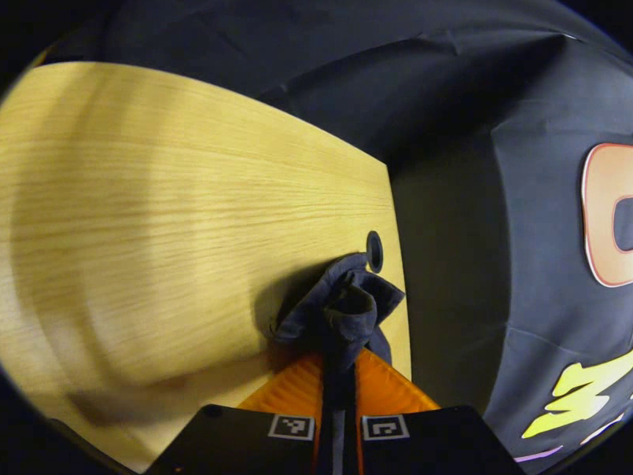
How far does pixel 433,155 lie from the point of view of this shot? [cm] Number only.
=> 33.4
depth from camera for pixel 281,295
[cm] Number only.
=> 16.0
Would you say pixel 402,167 sits under 30 cm away from the camera? Return a boolean.
=> false
